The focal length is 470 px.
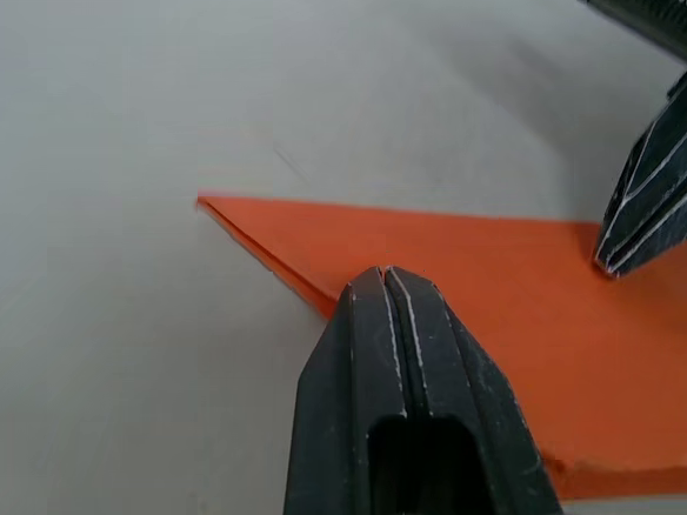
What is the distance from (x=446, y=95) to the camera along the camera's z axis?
15.9cm

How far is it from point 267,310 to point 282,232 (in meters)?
0.02

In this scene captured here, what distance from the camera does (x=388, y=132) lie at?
5.69 inches

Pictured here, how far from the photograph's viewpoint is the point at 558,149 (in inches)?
6.00

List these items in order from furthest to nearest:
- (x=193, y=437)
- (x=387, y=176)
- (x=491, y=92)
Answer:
(x=491, y=92)
(x=387, y=176)
(x=193, y=437)

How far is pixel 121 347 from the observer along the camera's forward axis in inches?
3.78

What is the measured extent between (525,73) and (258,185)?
4.58 inches

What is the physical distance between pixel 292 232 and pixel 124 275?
40mm

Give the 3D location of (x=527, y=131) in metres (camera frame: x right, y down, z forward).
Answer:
(0.063, -0.043, 0.155)

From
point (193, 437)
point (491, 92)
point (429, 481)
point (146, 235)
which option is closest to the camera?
point (429, 481)

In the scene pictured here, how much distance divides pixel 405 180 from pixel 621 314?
0.07 m

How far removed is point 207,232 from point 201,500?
6.0 cm

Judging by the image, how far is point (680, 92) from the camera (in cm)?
12.4

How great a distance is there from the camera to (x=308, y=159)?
0.13 metres

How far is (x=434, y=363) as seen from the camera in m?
0.06

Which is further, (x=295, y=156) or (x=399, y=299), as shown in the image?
(x=295, y=156)

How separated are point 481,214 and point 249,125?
7.3 cm

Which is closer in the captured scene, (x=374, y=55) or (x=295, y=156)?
(x=295, y=156)

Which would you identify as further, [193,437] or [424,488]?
[193,437]

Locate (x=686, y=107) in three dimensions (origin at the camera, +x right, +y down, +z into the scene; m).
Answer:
(0.092, -0.040, 0.120)

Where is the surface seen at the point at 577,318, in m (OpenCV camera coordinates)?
(0.057, 0.015, 0.112)

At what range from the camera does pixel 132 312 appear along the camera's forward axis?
10.0 centimetres

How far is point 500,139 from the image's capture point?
15.1 cm
